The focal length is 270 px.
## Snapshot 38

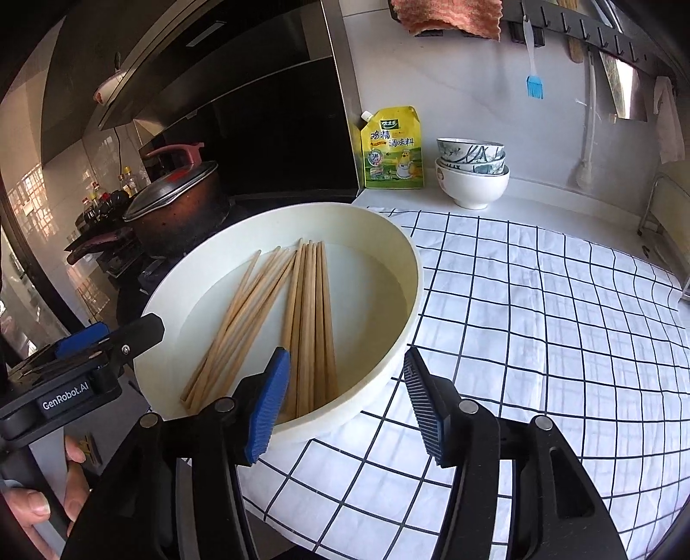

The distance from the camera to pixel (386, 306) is 25.2 centimetres.
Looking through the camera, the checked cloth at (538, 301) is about 24.5 centimetres away.
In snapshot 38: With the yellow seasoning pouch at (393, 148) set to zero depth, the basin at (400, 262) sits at -21.6 centimetres.
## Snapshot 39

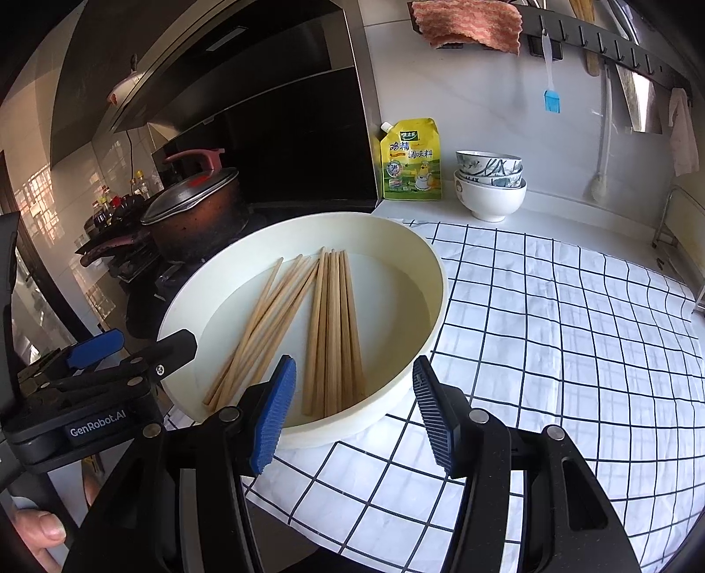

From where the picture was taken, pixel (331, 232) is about 35.1 centimetres away.
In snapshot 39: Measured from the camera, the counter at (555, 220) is 41.0 centimetres away.
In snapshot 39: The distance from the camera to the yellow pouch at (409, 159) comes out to 49.1 centimetres.
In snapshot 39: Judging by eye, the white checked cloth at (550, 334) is 23.5 centimetres from the camera.
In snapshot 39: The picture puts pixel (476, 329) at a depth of 26.3 centimetres.
